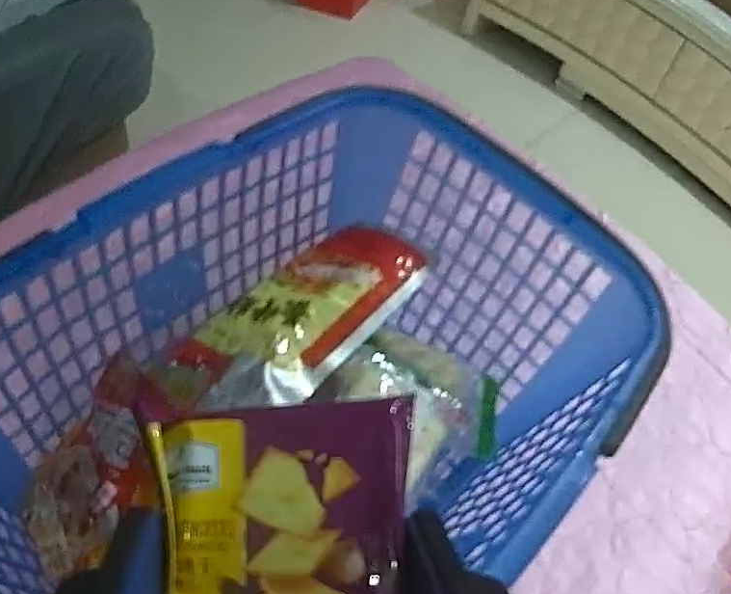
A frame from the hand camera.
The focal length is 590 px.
The surface at 194,59 is at a depth of 1264 mm.
The direct distance between the surface at 232,4 and the surface at 46,248 works out to 1543 mm.
The surface at 659,261 has a depth from the camera of 443 mm.
